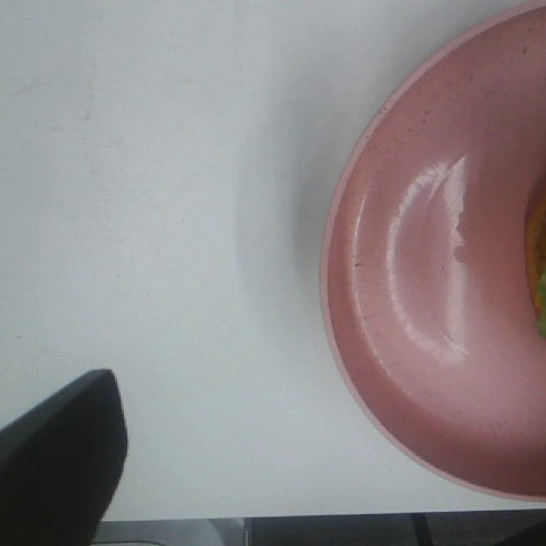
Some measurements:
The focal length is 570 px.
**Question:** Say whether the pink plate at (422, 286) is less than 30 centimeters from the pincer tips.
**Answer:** Yep.

